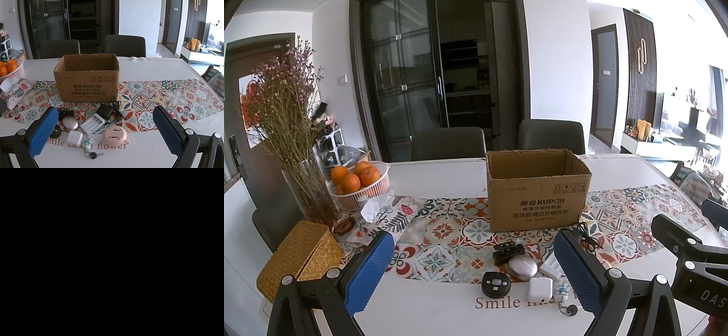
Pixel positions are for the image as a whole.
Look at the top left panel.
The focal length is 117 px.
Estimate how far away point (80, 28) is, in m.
2.68
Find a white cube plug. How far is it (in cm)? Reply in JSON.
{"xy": [75, 137], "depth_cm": 30.0}
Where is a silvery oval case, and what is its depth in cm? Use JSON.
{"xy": [70, 122], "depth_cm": 34.6}
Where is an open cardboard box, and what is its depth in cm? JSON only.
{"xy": [87, 83], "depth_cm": 40.1}
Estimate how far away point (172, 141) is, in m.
0.07
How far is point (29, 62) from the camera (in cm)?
79.5
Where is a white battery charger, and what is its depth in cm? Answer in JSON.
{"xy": [93, 122], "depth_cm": 36.8}
